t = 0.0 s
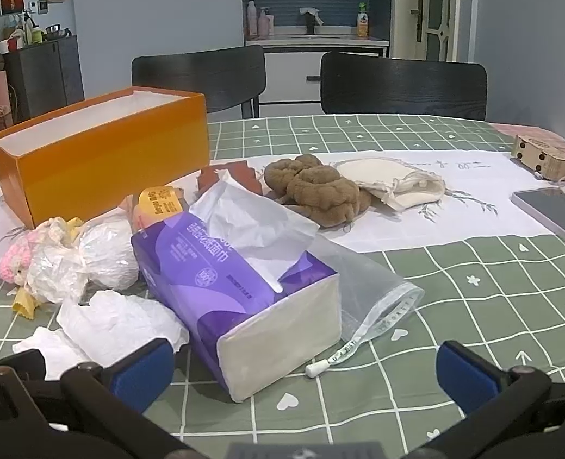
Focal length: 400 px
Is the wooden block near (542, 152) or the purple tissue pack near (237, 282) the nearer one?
The purple tissue pack is closer to the camera.
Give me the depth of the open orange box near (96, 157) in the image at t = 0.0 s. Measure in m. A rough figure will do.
I'd say 0.48 m.
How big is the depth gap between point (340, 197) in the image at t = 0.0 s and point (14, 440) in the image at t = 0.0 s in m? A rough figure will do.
0.38 m more distance.
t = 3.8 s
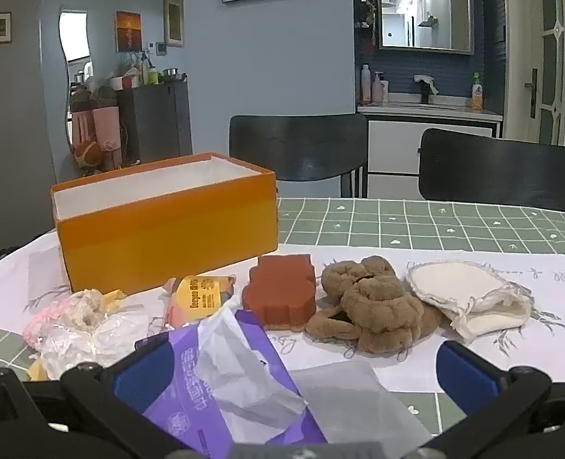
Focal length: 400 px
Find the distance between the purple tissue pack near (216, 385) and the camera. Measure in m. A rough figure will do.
Roughly 0.21 m.
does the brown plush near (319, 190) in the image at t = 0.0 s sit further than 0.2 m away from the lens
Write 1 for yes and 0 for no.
1
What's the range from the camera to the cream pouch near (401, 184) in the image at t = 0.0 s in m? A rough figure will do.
It's about 0.49 m away.
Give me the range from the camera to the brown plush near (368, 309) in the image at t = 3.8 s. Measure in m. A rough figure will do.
It's about 0.36 m away.
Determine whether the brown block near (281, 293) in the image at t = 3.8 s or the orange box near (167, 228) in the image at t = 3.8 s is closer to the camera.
The closer one is the brown block.
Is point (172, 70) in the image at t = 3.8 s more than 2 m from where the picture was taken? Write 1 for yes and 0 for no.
1
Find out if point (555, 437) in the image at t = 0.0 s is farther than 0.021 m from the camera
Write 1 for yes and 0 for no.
1
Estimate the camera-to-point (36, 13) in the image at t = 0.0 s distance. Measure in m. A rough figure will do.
The depth is 2.93 m.
